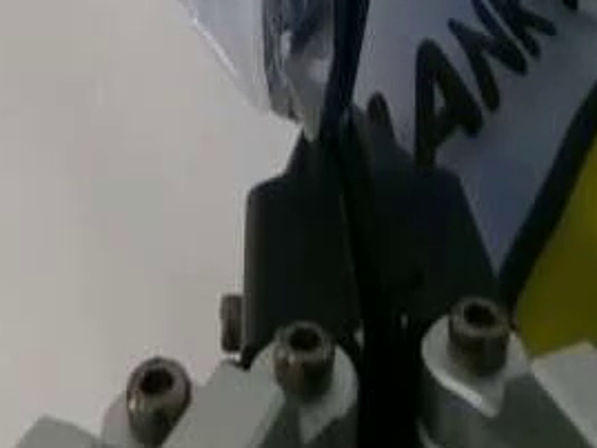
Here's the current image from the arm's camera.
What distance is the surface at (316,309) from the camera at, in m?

roughly 0.100 meters

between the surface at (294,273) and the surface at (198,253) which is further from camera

the surface at (198,253)

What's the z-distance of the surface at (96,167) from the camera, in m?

roughly 0.387 meters

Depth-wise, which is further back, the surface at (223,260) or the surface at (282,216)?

the surface at (223,260)

